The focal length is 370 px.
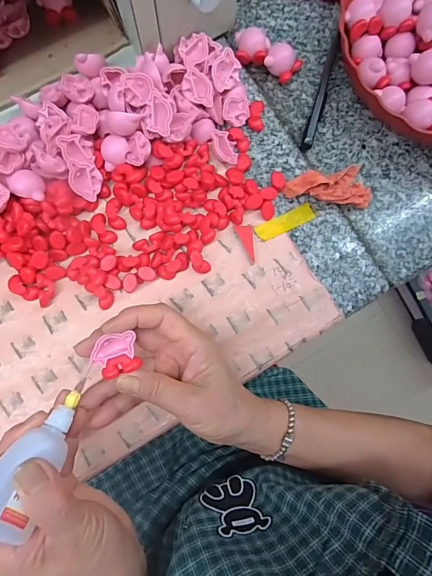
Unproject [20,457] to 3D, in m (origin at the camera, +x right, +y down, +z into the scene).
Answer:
(-0.120, 0.104, 0.225)

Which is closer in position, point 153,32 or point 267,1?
point 153,32

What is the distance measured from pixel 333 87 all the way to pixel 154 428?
0.397 m

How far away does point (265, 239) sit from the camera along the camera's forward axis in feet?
1.168

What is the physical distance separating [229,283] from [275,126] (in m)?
0.174

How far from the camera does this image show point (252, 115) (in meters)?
0.373

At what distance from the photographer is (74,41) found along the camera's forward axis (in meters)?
0.371

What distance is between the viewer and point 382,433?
12.59 inches

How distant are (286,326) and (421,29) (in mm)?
327

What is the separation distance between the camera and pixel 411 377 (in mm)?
1125

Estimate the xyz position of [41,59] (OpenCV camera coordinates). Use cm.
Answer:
(-17.3, -22.7, 36.5)

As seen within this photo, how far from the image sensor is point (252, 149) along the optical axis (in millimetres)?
377

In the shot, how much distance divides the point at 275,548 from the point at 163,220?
27.3 cm

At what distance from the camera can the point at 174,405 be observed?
26.9 cm

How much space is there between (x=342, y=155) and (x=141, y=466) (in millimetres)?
393

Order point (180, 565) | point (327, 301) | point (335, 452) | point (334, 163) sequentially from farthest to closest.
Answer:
1. point (334, 163)
2. point (327, 301)
3. point (335, 452)
4. point (180, 565)

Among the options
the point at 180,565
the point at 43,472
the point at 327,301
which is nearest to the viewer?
the point at 43,472

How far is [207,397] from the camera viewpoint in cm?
27.1

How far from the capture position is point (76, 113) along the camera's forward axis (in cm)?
34.5

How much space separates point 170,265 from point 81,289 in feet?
0.287

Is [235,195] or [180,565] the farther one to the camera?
[235,195]

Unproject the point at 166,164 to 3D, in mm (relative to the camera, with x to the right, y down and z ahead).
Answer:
(-47, -117, 347)

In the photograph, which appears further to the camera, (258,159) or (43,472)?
(258,159)
